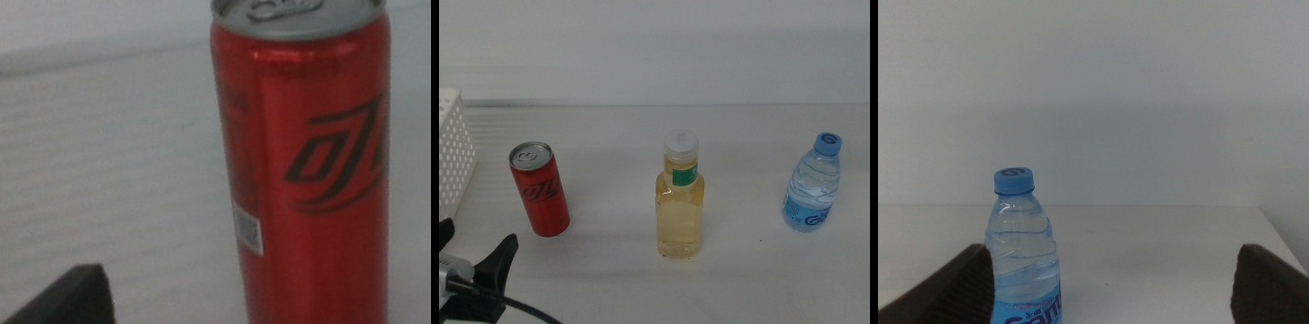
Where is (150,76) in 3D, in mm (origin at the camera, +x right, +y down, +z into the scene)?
(-48, -63, 533)

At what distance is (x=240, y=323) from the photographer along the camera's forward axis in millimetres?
309

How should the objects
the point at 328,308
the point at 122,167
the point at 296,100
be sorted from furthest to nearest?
the point at 122,167 → the point at 328,308 → the point at 296,100

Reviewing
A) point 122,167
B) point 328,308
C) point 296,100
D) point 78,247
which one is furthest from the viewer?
point 122,167

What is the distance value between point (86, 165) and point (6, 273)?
0.09m

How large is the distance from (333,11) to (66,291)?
0.394 ft

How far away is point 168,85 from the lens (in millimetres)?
518

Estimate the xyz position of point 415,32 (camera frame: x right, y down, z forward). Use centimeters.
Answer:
(16.1, -10.5, 54.9)

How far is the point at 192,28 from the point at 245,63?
38.8cm

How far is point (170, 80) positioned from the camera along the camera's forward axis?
523mm

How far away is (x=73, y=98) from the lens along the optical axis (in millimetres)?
516

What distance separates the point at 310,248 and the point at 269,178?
30 mm

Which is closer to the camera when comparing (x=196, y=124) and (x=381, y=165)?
(x=381, y=165)

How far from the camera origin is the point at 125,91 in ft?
1.70

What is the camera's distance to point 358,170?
8.33 inches

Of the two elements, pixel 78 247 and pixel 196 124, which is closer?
pixel 78 247

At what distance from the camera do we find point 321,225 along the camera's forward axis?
0.22 m

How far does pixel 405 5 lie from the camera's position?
58.8cm

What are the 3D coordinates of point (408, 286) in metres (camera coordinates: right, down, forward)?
(0.086, 0.056, 0.312)

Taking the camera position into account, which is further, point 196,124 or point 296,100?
point 196,124

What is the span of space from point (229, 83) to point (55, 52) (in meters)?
0.39

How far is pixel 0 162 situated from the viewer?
0.45 meters

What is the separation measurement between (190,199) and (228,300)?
0.08 meters
